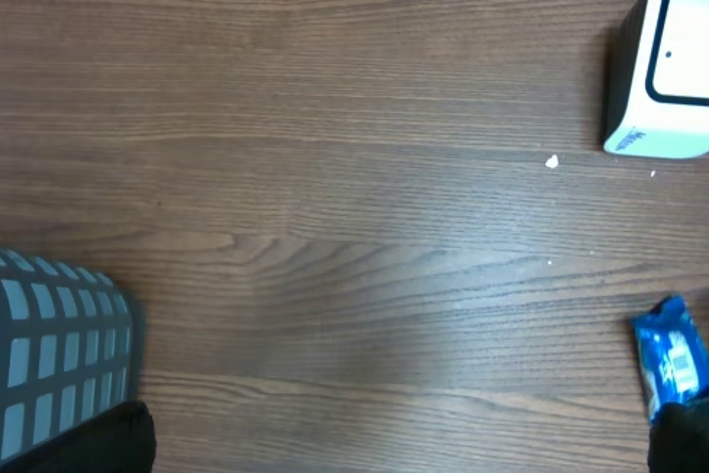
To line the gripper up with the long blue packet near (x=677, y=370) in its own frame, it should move 0.225 m to the right and 0.168 m down.
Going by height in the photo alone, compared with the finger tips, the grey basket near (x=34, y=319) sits higher.
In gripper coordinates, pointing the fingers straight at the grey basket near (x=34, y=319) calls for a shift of 0.198 m to the left and 0.068 m down.
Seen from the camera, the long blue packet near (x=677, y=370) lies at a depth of 0.372 m.
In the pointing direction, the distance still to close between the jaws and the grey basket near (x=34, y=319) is 0.145 m.
